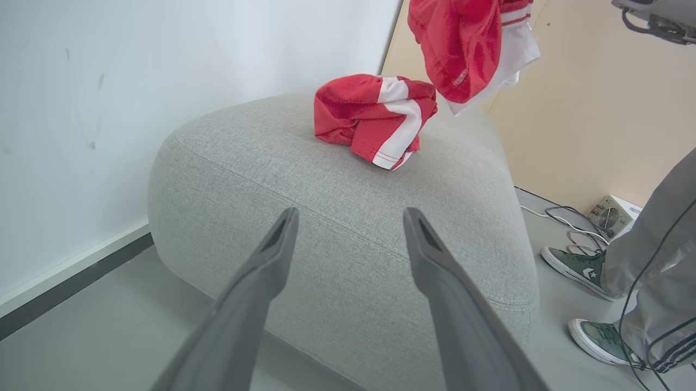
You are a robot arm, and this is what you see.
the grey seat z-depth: 31.9 cm
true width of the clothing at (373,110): 13.2 cm
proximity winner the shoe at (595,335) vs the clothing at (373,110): The clothing
